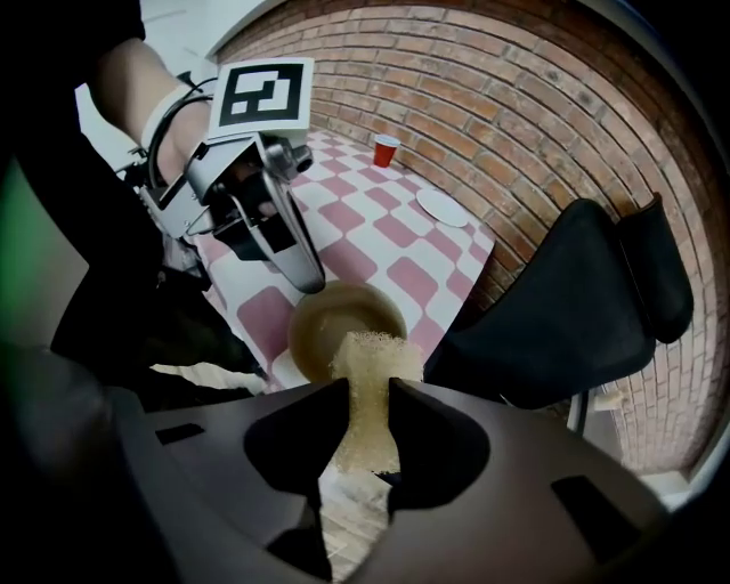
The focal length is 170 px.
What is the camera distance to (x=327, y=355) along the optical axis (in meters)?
0.179

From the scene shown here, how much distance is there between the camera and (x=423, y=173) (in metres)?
0.479

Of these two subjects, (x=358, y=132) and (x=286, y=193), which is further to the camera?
(x=358, y=132)

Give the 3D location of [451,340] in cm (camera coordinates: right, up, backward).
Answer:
(25.5, -14.5, -49.0)

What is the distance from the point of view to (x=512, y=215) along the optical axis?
0.370 m

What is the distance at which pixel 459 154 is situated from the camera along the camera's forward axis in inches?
14.69

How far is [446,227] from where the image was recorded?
0.379m

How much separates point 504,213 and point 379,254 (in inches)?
16.06

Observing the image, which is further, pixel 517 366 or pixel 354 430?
pixel 517 366

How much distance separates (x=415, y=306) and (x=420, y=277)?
5.7cm

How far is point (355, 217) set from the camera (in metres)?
0.322

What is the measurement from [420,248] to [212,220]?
1.026ft

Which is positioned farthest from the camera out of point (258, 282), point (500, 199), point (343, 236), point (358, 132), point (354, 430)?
point (358, 132)

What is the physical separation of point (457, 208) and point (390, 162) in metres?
0.281

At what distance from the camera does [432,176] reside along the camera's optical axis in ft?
1.521

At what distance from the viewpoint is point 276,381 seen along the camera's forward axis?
0.169m

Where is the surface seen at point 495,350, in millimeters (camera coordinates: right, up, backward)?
(361, -163, -411)
